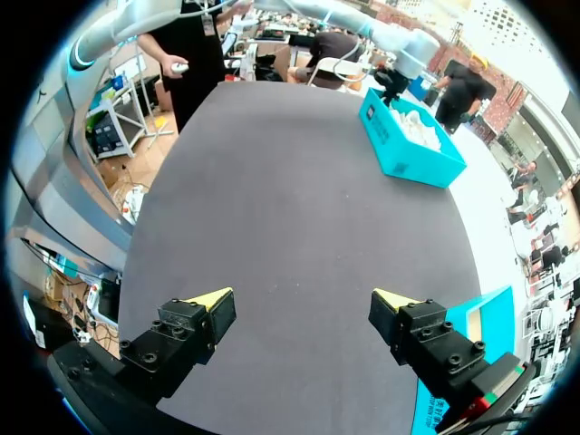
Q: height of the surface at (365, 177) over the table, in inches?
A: Roughly 0.0in
